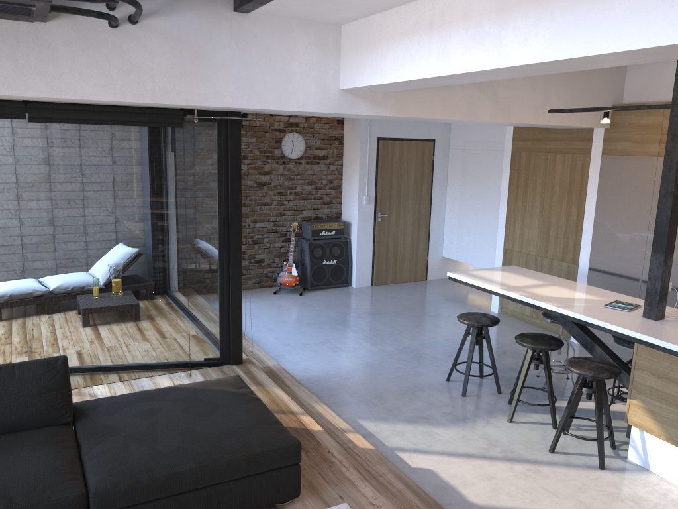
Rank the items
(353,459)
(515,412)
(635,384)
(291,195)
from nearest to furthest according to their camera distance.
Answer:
(353,459) → (635,384) → (515,412) → (291,195)

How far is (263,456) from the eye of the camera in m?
2.89

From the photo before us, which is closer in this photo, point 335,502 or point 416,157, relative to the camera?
point 335,502

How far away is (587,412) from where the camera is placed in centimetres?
465

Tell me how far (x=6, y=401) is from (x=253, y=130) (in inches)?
214

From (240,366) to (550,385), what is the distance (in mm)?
2439

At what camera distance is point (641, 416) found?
3759 mm

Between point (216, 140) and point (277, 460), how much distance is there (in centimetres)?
260

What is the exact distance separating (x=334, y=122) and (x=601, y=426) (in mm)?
5699

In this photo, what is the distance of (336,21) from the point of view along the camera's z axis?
4.10m

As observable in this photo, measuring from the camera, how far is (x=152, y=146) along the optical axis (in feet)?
14.6

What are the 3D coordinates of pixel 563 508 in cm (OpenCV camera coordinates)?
(130, 142, 341)

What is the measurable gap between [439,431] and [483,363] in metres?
1.10

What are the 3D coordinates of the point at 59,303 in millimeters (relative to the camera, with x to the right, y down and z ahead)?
(-2166, 308, 4557)

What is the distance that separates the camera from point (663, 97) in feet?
17.8

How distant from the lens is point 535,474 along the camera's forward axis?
374 centimetres

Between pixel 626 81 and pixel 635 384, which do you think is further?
pixel 626 81

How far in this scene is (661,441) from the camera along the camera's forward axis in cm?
374

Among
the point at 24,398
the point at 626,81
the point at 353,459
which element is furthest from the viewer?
the point at 626,81

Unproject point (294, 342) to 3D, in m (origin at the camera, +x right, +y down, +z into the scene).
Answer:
(-0.46, 0.82, 6.09)

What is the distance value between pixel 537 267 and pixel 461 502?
387cm

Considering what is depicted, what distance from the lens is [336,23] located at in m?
4.17
